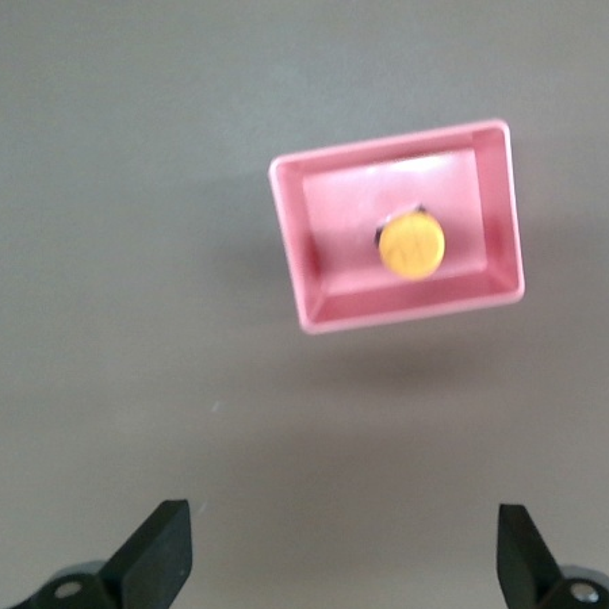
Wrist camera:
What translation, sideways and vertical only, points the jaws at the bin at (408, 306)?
right by 29 mm / up by 51 mm
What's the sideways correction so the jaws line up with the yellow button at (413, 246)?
right by 30 mm
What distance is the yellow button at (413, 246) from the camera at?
313 mm
